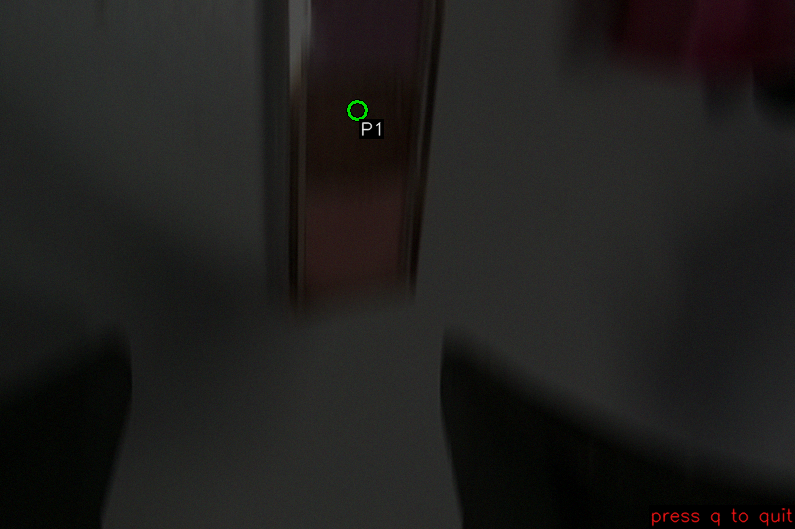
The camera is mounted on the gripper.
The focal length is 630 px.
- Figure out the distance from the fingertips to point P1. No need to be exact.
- Estimated at 70 mm.
